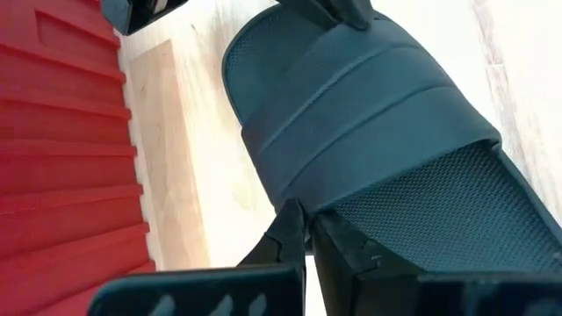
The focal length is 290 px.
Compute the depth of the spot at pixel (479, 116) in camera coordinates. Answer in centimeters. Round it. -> Around 10 cm.
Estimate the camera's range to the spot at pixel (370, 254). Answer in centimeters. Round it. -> I'd say 6 cm.
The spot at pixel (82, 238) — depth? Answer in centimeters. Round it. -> About 18 cm.
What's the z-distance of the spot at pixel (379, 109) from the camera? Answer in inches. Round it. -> It's roughly 4 in from the lens.
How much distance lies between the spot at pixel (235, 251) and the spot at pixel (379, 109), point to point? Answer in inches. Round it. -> Approximately 6 in.
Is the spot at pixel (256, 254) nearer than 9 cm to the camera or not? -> yes
